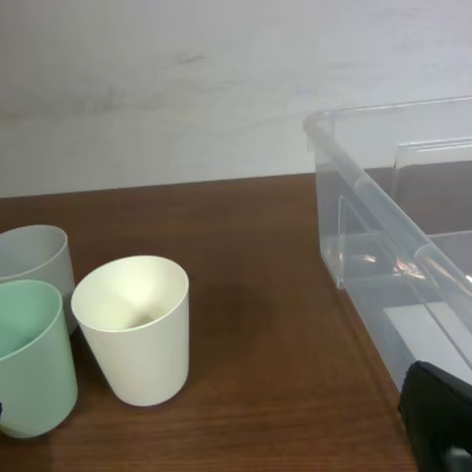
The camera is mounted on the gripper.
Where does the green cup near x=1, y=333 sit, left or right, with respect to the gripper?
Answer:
Left, as far as I can tell.
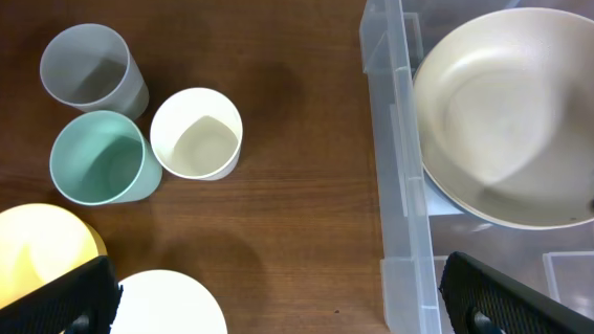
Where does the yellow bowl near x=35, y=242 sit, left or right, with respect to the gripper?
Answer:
Left, as far as I can tell.
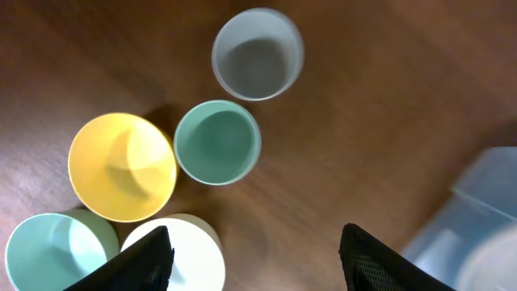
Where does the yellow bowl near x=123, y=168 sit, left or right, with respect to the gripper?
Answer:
Left, as far as I can tell.
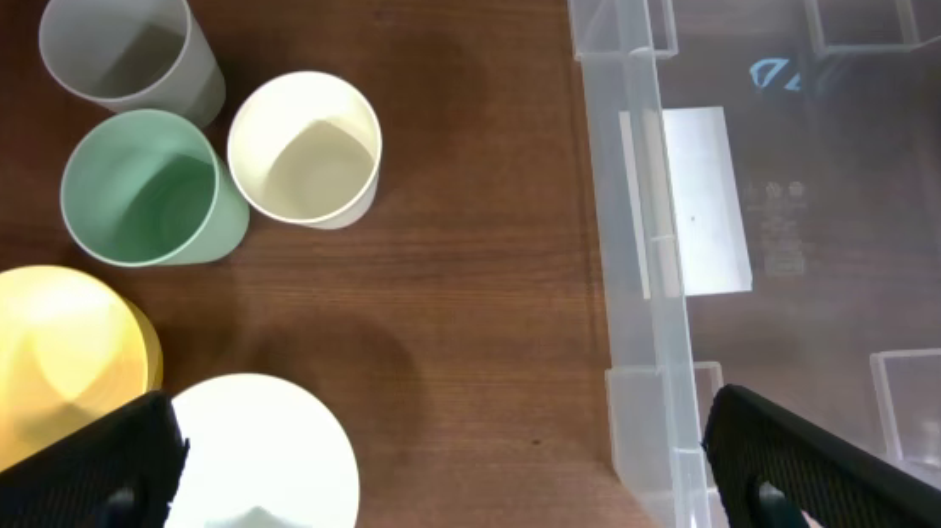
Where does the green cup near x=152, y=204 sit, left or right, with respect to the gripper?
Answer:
Left, as far as I can tell.
